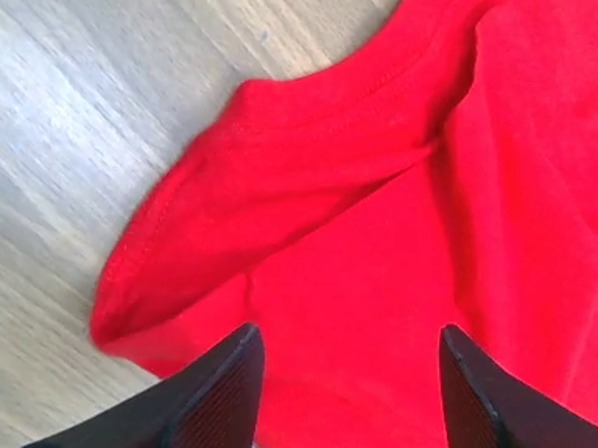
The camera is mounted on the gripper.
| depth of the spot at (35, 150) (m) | 0.22 |
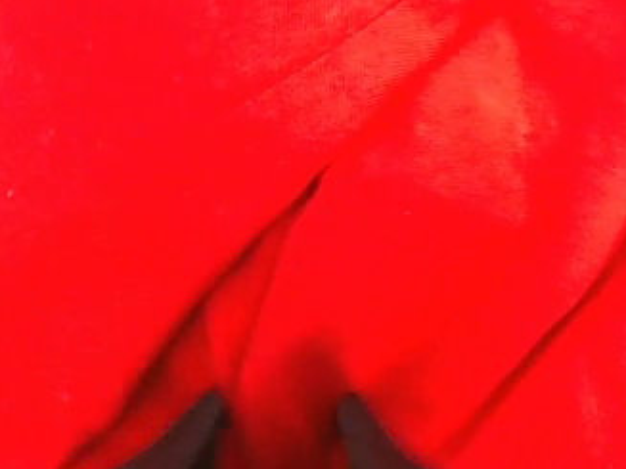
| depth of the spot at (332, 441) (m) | 0.13 |
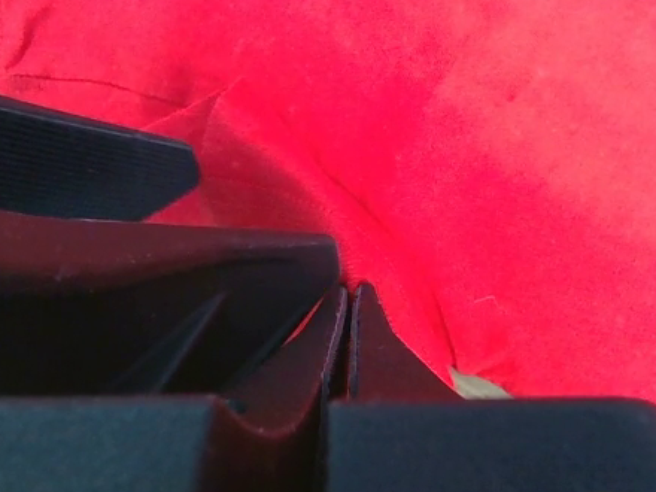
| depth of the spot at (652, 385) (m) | 0.20 |
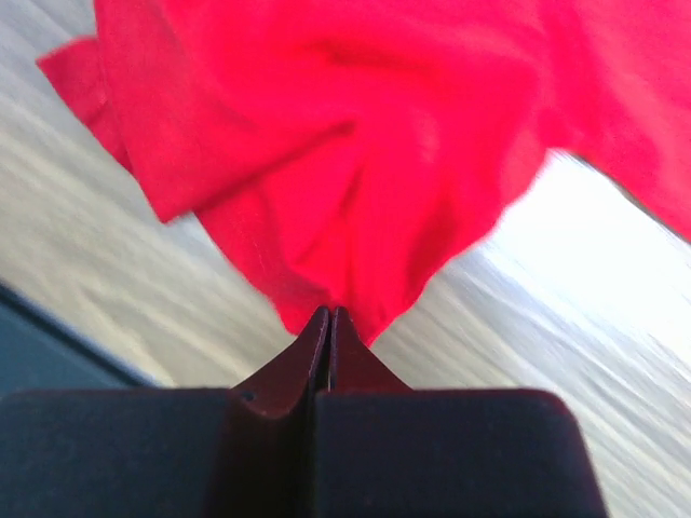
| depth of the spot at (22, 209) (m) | 0.15 |
